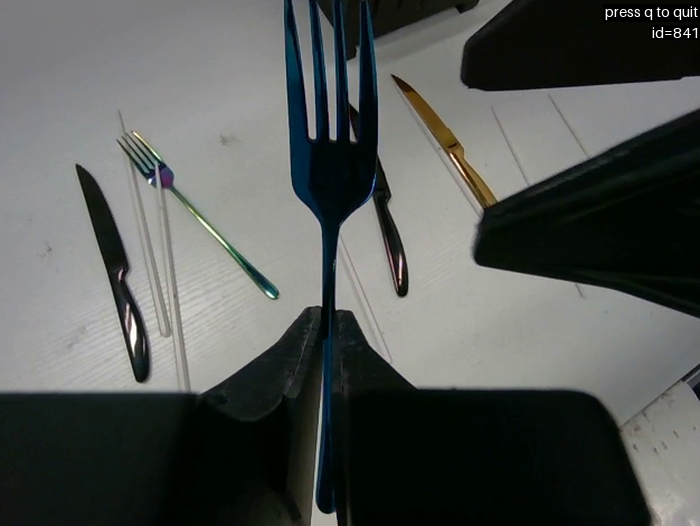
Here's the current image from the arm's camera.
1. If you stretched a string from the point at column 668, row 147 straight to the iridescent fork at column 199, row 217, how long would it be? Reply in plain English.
Straight-line distance, the point at column 668, row 147 to the iridescent fork at column 199, row 217: 39.7 centimeters.
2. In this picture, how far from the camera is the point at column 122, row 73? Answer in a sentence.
The estimated depth of the point at column 122, row 73 from the camera is 44.6 centimeters.
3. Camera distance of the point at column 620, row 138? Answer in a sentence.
The depth of the point at column 620, row 138 is 50.7 centimeters.
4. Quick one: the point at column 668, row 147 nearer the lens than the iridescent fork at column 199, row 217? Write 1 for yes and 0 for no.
1
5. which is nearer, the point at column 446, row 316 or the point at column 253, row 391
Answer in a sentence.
Between the point at column 446, row 316 and the point at column 253, row 391, the one closer to the camera is the point at column 253, row 391.
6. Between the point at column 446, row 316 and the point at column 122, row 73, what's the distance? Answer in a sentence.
The straight-line distance between the point at column 446, row 316 and the point at column 122, row 73 is 41.1 centimeters.
